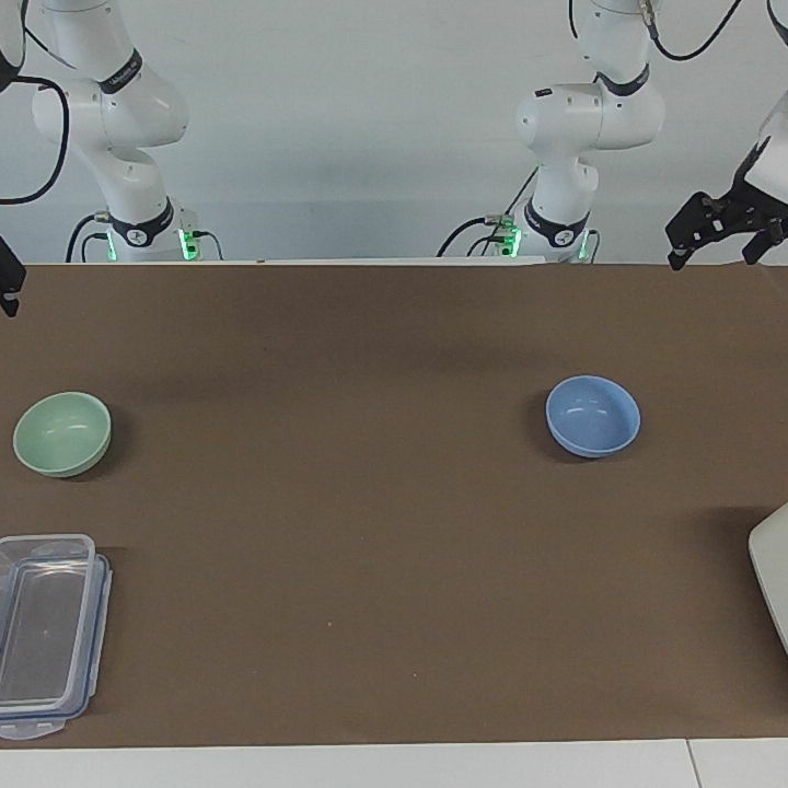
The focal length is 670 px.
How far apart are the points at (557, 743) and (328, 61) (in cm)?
145.1
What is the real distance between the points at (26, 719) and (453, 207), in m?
1.625
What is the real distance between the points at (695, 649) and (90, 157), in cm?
118.2
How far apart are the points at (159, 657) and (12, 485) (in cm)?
34.3
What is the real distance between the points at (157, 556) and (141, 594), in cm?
5.4
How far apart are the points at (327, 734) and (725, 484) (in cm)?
67.2
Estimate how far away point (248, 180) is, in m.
1.831
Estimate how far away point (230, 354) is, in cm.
112.5
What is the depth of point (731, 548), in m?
0.936
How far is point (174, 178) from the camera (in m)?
1.822
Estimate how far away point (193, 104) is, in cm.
164.2
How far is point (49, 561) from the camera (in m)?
0.901
